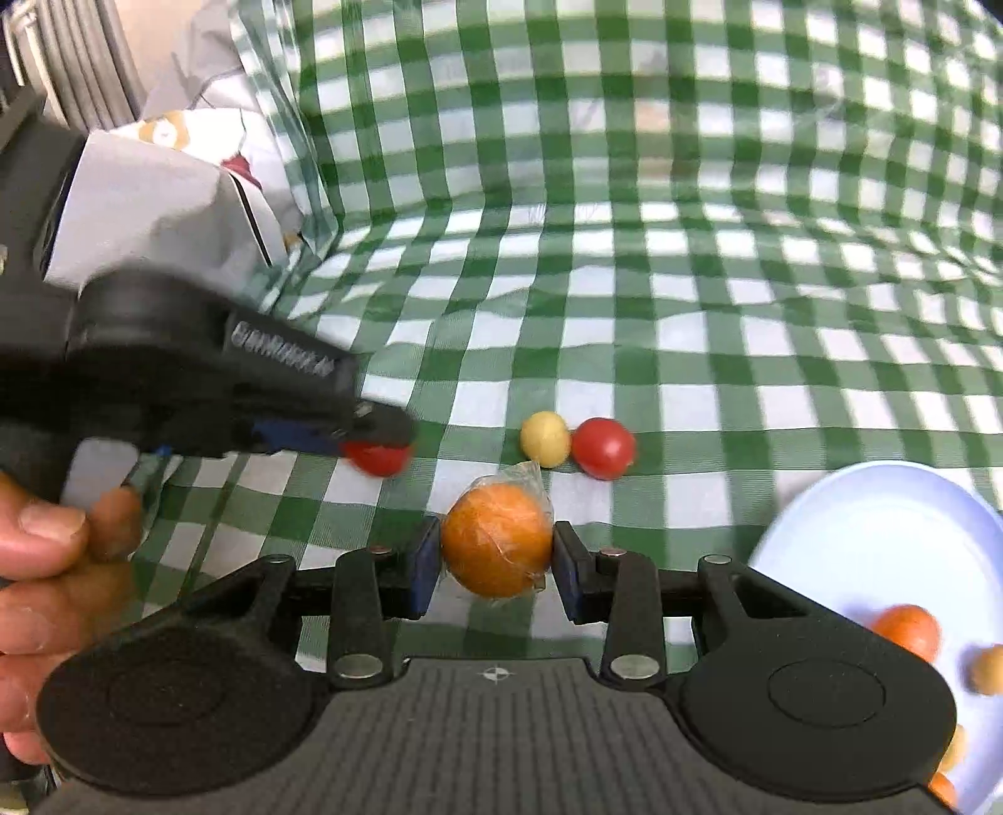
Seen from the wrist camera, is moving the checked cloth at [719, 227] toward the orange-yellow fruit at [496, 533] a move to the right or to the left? Left.
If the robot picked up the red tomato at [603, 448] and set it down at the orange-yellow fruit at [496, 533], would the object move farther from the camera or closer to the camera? Closer.
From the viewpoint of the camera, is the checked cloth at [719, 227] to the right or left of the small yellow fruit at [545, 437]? Right.
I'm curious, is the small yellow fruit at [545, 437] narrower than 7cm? Yes.
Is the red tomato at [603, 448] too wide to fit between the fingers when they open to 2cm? Yes.
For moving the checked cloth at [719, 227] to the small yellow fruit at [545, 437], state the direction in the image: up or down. Down.
